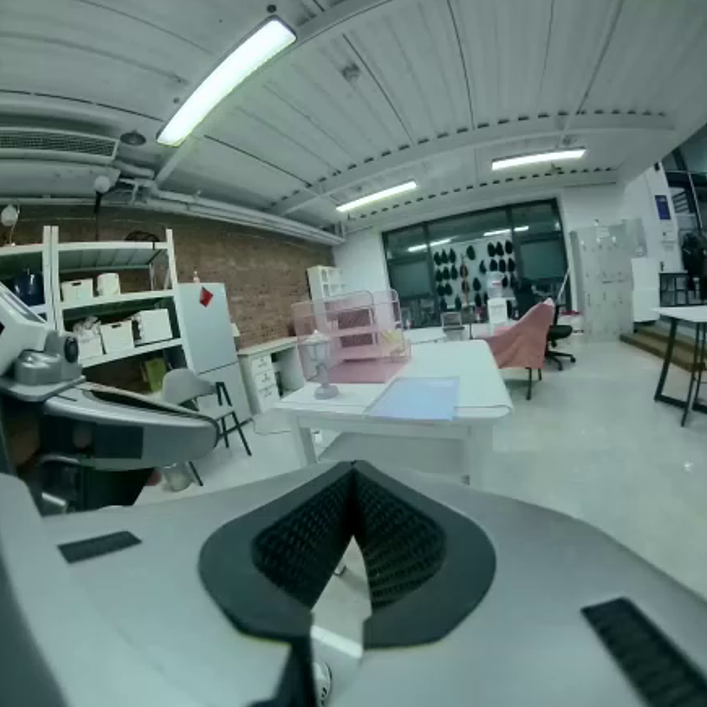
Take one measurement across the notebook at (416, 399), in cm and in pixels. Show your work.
Physical size ≈ 18.3 cm
Endpoints: (379, 399), (457, 399)
Size in the image = 457 - 379 = 78 px
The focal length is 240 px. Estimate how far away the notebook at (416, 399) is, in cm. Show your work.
Distance = focal length * physical size / size in the image = 240 * 18.3 / 78 = 56.3 cm
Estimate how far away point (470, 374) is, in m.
0.663
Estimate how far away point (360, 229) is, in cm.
504.7
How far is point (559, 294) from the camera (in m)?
3.586
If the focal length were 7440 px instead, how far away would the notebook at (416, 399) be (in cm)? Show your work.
Distance = focal length * physical size / size in the image = 7440 * 18.3 / 78 = 1745.5 cm
